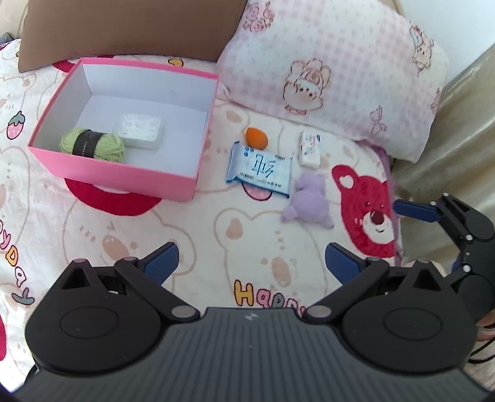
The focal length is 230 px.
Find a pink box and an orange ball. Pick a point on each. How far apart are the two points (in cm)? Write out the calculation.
Pink box: pixel (100, 90), depth ≈ 38.2 cm
Orange ball: pixel (256, 138), depth ≈ 43.7 cm
Gap across the image ≈ 35.0 cm
Depth gap = 43.7 − 38.2 = 5.5 cm
Straight-line distance = √(gap across the image² + depth gap²) = √(35.0² + 5.5²) = 35.4 cm
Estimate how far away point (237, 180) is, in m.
0.420
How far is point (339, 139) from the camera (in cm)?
54.1
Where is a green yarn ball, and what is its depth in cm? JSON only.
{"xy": [110, 150], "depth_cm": 30.9}
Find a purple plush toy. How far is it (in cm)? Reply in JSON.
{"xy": [310, 203], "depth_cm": 41.6}
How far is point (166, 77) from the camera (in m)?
0.368
